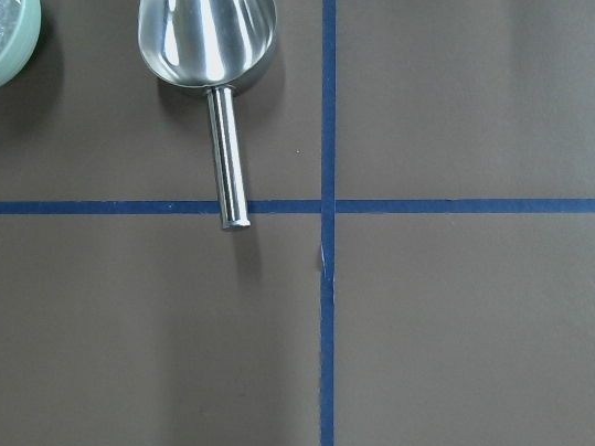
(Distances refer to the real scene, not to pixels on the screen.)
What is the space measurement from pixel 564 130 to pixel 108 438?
1.326 feet

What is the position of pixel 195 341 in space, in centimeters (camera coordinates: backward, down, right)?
(-38.0, 8.8, -7.5)

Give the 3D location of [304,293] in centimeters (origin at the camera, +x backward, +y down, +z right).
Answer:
(-37.5, 5.2, 0.5)

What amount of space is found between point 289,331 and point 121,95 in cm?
22.0

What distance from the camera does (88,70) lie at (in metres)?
0.397

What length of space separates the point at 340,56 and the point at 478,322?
0.219m

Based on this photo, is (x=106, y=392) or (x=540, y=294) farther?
(x=106, y=392)

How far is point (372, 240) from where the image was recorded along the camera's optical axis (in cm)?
37.3

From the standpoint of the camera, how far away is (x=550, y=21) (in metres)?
0.369

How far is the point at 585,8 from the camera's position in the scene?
0.367 meters

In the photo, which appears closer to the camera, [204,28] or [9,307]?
[204,28]

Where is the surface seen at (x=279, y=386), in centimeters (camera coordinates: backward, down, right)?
(-37.3, 12.0, -1.3)

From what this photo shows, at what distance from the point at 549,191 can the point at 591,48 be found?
109 mm

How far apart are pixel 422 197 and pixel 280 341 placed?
0.486 ft

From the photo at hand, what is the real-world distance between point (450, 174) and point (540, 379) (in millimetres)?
158

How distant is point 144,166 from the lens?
15.34 inches

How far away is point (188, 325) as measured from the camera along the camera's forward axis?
1.251ft

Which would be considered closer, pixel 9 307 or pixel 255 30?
pixel 255 30

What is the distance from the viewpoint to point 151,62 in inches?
13.80

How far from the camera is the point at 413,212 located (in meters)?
0.371

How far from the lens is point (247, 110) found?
0.385 m
